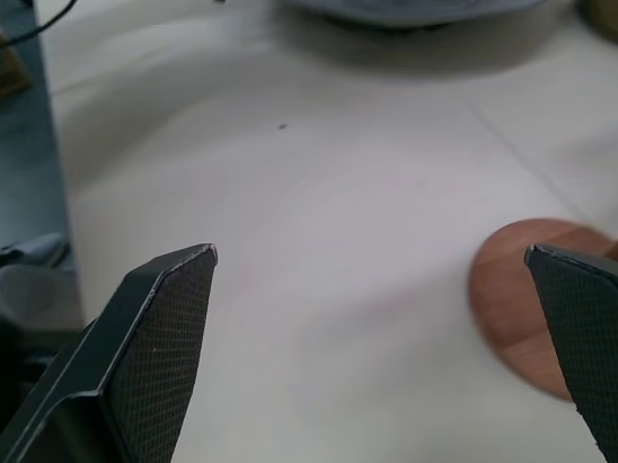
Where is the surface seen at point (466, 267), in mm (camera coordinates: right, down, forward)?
(112, 26, 318)

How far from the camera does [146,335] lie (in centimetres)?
6.6

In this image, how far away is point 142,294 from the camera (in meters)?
0.071

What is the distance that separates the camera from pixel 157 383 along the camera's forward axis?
0.226 ft

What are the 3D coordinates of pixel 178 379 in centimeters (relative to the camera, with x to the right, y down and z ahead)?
(-2.3, 2.6, 7.7)

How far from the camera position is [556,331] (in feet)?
0.301

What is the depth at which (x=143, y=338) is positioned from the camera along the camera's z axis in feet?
0.215

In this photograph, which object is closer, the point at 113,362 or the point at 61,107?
the point at 113,362

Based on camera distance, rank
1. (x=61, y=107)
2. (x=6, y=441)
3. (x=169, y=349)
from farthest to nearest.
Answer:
(x=61, y=107) > (x=169, y=349) > (x=6, y=441)

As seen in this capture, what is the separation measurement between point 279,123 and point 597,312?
356mm

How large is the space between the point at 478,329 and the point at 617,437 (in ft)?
0.740

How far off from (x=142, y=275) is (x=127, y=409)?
0.023m

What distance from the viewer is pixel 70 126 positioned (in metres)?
0.406

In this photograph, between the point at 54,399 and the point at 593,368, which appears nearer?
the point at 54,399

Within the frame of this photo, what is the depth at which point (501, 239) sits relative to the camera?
32.5 cm

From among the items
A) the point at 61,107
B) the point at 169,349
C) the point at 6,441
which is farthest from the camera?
the point at 61,107

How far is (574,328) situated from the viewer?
85 mm

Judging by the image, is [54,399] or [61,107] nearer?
[54,399]

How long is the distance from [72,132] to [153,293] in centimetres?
39.6

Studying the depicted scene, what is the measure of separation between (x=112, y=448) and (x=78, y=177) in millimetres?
371

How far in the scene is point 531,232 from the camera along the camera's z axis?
327 millimetres

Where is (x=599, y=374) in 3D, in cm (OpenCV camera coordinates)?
(5.0, 2.5, 7.7)

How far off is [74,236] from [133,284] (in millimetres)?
319
